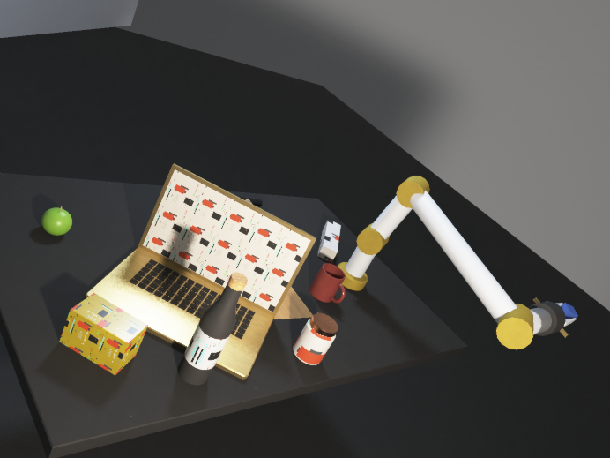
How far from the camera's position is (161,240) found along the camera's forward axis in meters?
1.311

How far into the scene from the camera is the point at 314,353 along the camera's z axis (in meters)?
1.231

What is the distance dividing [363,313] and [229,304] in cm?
62.9

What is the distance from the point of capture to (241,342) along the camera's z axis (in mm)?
1196

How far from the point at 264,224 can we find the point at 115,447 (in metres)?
0.951

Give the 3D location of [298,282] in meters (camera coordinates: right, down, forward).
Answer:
(-0.018, 0.143, 1.528)

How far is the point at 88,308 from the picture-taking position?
990 millimetres

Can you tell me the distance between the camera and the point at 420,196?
57.88 inches

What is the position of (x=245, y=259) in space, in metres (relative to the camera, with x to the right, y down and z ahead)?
(-0.134, 0.067, 1.296)

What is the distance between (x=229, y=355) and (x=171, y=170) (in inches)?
16.50

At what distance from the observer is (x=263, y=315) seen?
1.312m

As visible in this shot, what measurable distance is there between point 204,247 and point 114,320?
1.132 feet

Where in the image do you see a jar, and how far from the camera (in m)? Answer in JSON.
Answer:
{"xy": [316, 339], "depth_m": 1.216}

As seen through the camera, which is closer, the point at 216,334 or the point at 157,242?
the point at 216,334

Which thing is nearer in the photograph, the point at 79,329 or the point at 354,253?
the point at 79,329

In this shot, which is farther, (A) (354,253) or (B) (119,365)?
(A) (354,253)

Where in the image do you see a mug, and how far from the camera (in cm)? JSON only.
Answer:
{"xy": [328, 283], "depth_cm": 147.8}

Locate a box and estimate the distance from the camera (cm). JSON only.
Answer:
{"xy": [329, 241], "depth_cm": 173.2}

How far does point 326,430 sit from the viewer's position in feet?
7.213

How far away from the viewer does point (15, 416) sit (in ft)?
5.516
